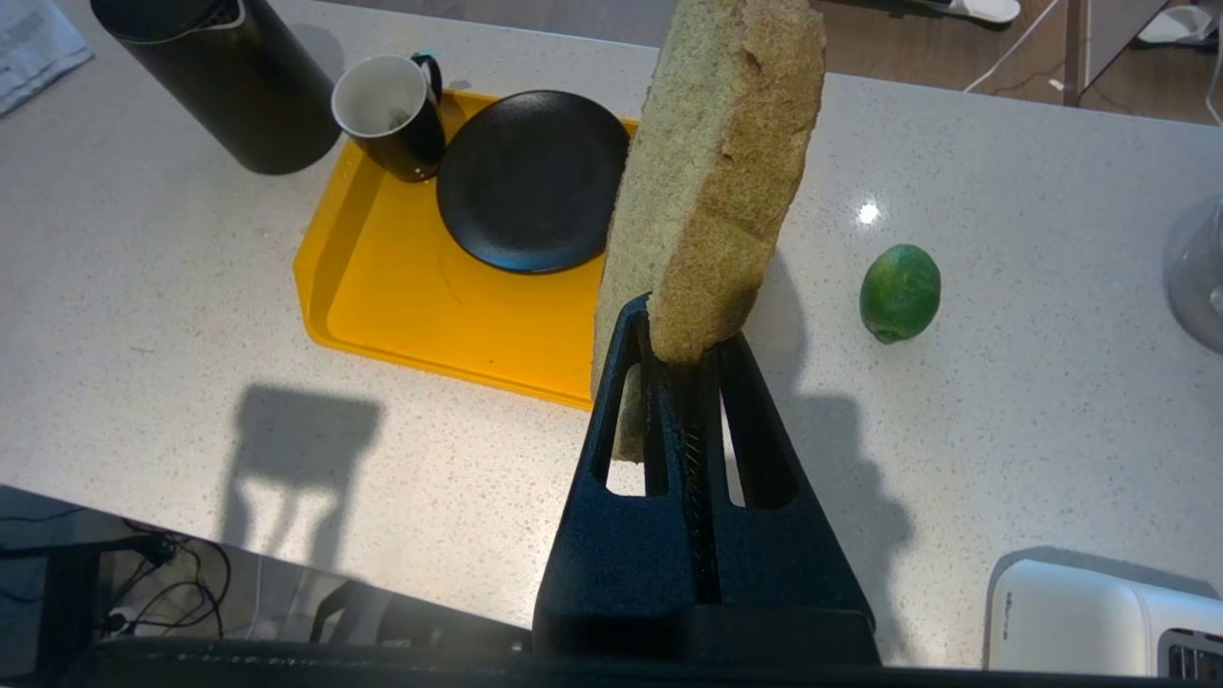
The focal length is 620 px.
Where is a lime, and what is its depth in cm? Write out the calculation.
Location: (900, 291)
Edge pixels: (900, 244), (900, 340)
Span in pixels = 340 - 244 = 96 px
Real span ≈ 8.3 cm
Depth = focal length × real span / span in pixels = 620 × 8.3 / 96 = 53.6 cm
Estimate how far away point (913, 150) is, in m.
0.61
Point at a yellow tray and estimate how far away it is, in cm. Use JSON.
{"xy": [401, 307], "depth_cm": 60.3}
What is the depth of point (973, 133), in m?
0.61
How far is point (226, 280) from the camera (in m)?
0.63
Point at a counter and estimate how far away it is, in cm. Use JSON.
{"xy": [142, 287], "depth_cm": 63.3}
